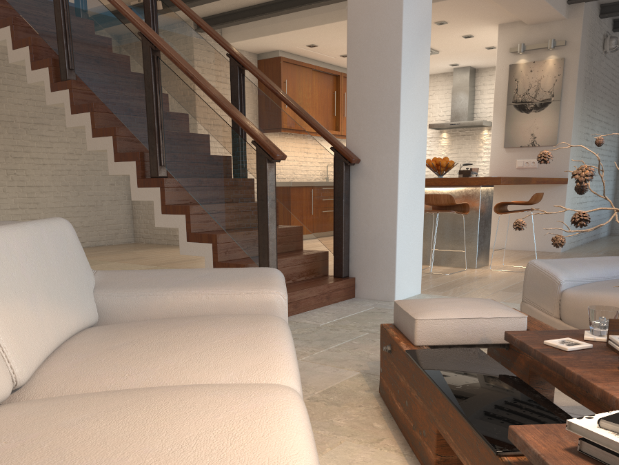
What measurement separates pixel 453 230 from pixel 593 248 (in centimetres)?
302

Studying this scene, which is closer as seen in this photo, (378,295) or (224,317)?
(224,317)

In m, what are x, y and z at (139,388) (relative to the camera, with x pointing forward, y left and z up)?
(1.32, 0.39, -0.35)

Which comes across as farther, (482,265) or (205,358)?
(482,265)

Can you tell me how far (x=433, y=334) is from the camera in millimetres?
2078

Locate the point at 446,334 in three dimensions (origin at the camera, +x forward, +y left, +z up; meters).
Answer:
(2.08, -0.48, -0.36)

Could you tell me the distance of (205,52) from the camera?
17.6ft

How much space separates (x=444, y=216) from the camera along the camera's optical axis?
6.47 metres

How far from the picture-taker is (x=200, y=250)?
13.9ft

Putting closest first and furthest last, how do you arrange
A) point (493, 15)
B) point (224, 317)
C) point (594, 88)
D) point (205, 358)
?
point (205, 358) < point (224, 317) < point (493, 15) < point (594, 88)

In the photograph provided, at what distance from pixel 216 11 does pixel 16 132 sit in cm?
304

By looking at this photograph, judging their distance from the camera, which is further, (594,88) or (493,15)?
(594,88)

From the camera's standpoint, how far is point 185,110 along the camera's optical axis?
4293mm

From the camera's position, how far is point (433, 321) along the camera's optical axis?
6.81 ft

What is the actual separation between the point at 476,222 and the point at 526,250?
2124 millimetres

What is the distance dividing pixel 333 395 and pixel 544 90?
21.5 feet

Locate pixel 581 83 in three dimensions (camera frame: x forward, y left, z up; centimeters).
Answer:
(783, -332, 179)

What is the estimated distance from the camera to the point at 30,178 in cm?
830

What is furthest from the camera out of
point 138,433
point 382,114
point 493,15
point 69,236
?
point 493,15

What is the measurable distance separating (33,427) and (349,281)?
12.0 feet

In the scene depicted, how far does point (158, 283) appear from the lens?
89.1 inches

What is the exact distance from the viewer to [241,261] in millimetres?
4207

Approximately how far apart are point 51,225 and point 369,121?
9.72 feet
